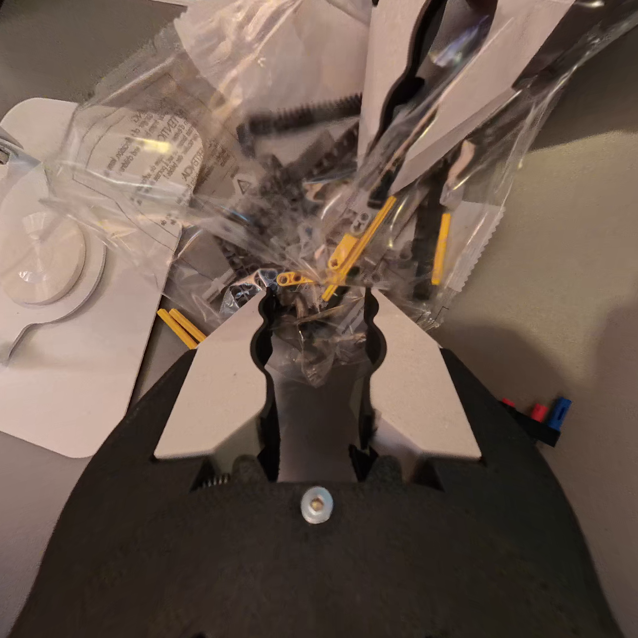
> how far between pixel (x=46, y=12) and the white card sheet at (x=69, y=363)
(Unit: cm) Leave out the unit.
27.5
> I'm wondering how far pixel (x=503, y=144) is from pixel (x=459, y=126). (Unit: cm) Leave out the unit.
5.3
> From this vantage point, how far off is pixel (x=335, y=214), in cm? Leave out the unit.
15.0
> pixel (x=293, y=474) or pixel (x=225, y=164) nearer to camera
pixel (x=293, y=474)
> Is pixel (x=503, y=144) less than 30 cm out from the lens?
yes
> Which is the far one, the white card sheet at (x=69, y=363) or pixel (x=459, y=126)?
white card sheet at (x=69, y=363)
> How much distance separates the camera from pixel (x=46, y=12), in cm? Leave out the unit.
20.9
